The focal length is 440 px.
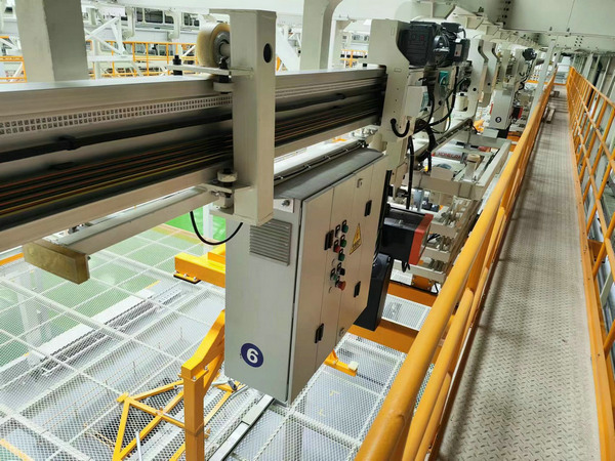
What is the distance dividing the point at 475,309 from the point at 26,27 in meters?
2.62

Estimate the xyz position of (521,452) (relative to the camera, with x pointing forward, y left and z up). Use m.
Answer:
(1.98, -0.96, -0.99)

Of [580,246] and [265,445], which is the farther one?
[265,445]

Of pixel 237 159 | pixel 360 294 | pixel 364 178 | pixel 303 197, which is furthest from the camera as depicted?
pixel 360 294

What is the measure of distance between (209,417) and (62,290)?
5.17 m

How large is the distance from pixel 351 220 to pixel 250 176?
3.56ft

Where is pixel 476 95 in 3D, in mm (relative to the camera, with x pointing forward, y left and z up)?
(5668, -2159, 1726)

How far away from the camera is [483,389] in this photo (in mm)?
2332

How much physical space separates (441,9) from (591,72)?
19.3m

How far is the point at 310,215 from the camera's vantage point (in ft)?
7.11

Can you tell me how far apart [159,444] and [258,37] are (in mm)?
6392

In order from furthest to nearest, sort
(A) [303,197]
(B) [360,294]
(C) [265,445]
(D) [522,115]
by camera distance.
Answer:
(D) [522,115] → (C) [265,445] → (B) [360,294] → (A) [303,197]

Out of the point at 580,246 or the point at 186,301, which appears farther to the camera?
the point at 186,301

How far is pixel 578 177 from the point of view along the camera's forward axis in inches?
246

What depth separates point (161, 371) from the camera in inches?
293

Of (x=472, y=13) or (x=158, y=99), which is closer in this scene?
(x=158, y=99)

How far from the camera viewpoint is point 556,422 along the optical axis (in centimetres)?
216

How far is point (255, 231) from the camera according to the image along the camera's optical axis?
232 centimetres

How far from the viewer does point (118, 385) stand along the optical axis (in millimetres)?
7168

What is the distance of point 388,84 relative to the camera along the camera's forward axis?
123 inches

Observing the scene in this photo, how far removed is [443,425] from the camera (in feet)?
7.00

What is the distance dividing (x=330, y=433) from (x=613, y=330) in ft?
16.2

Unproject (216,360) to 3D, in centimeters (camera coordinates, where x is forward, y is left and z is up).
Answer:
(353, 72, -103)
